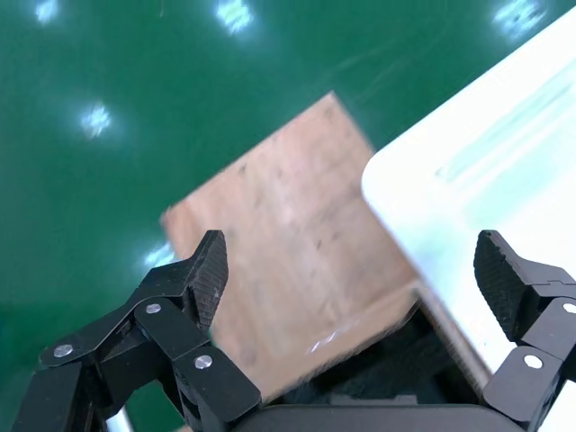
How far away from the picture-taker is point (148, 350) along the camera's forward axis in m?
0.104

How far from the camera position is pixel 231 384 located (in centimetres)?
8.3

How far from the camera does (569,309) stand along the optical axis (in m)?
0.099

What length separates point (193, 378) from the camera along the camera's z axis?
0.085 m

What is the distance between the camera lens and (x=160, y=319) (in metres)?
0.105

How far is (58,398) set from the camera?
0.271 feet

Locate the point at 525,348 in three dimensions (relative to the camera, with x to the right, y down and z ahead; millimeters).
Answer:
(54, 30, 84)

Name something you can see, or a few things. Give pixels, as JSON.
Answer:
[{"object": "wooden board", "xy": [289, 261]}]

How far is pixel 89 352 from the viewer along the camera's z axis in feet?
0.314

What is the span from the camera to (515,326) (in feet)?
0.390
